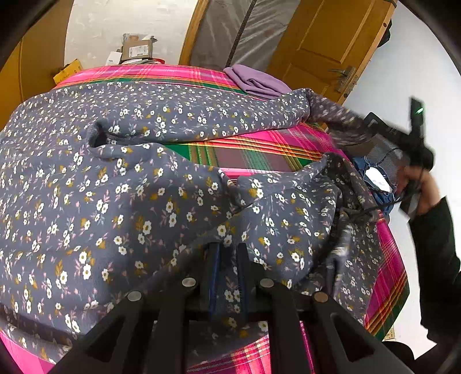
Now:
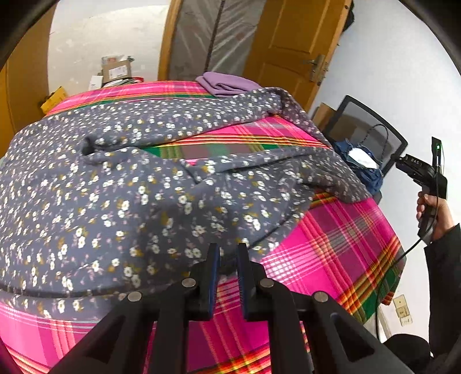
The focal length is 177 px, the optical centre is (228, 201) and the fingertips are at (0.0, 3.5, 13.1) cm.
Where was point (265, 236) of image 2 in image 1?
[309, 278]
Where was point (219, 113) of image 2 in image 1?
[257, 114]
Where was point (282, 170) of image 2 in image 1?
[324, 197]
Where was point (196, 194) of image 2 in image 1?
[239, 224]
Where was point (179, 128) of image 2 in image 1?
[212, 125]
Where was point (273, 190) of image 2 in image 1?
[315, 221]
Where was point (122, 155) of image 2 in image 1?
[143, 153]
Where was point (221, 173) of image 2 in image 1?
[268, 196]
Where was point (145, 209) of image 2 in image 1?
[173, 234]
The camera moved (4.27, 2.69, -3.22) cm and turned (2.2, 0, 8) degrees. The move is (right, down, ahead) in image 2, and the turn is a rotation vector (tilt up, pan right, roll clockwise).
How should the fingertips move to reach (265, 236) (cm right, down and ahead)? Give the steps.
Same point in image 1: (309, 278)
Lens distortion: too large to triangulate
Depth by eye ≈ 16.8 cm
Right of the camera = (x - centre x) * depth / focal length = (265 - 228) * 16.8 / 177 = 3.5 cm
Down from the camera = (y - centre y) * depth / focal length = (236 - 201) * 16.8 / 177 = 3.3 cm
Offset = (right, down, depth) - fingertips = (3.5, 3.3, 16.8) - (0.0, 3.5, 13.1) = (3.5, -0.2, 3.7) cm
Between the fingers? no
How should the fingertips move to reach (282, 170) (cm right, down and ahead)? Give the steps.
Same point in image 1: (324, 197)
Lens distortion: too large to triangulate
Depth by eye ≈ 22.2 cm
Right of the camera ≈ 7.1 cm
Down from the camera ≈ -4.1 cm
Offset = (right, down, depth) - fingertips = (7.1, -4.1, 22.2) - (0.0, 3.5, 13.1) = (7.1, -7.6, 9.1) cm
Between the fingers? no
